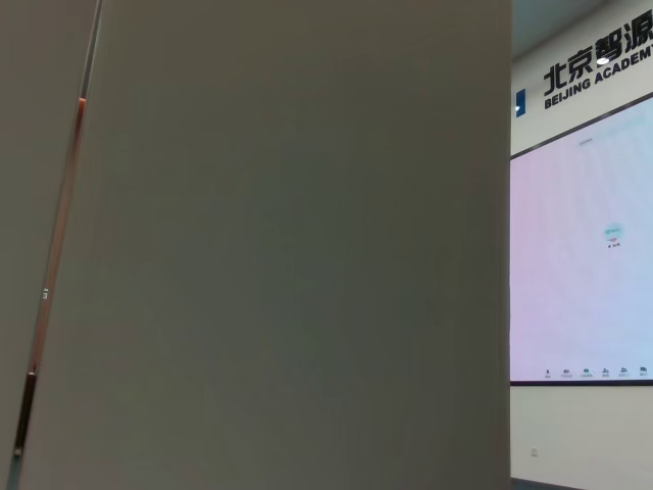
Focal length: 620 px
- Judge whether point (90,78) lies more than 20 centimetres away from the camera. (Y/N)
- Y
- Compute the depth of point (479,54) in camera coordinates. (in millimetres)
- Estimated at 634 millimetres.
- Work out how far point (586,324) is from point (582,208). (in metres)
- That's roughly 1.005 metres.
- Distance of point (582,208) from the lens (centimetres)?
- That's 545.8 centimetres.
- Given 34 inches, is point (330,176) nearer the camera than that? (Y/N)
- Y
